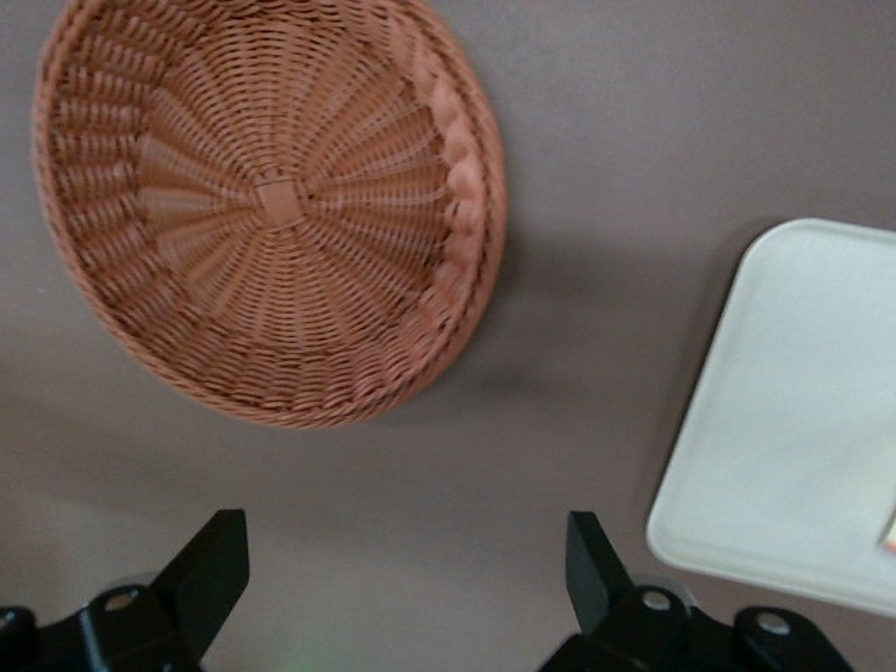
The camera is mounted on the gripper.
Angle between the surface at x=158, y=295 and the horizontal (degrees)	58 deg
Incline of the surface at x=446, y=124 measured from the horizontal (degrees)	60 deg
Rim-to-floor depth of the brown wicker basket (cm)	4 centimeters
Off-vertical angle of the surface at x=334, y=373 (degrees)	37 deg
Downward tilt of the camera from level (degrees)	69 deg
